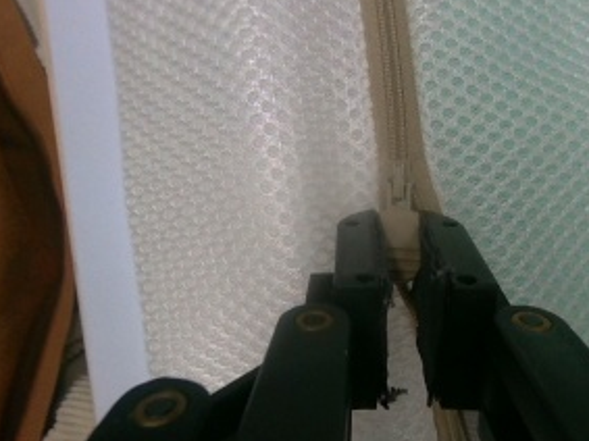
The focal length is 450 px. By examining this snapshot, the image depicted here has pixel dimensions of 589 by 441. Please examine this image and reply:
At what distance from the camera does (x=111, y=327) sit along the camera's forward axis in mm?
136

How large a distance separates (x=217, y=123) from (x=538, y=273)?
0.103 metres

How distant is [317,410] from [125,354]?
9.6 cm

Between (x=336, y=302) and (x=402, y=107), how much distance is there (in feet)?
0.182

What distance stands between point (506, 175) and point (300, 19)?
75 millimetres

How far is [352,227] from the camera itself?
0.096 metres

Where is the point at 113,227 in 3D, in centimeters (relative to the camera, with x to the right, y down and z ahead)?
(-5.2, 0.2, 13.9)

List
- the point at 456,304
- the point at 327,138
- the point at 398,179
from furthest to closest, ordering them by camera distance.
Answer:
the point at 327,138 → the point at 398,179 → the point at 456,304

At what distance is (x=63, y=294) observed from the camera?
213mm

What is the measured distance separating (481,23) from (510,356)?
0.104 metres

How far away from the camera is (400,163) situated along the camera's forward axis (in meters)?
0.107

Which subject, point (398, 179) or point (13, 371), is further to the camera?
point (13, 371)

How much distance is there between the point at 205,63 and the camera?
13.7 centimetres

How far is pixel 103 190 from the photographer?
0.140 meters

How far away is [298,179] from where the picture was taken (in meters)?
0.131

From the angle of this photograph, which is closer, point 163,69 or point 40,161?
point 163,69

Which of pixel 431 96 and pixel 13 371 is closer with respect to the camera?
pixel 431 96

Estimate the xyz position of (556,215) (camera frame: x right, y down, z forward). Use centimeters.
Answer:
(7.6, -0.2, 12.3)

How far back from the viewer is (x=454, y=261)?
0.258 ft

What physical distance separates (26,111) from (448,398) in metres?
0.213

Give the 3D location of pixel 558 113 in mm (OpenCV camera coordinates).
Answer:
(78, -32, 125)

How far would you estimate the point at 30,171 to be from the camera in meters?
0.215

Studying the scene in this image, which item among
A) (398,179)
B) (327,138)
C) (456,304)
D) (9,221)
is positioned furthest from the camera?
(9,221)
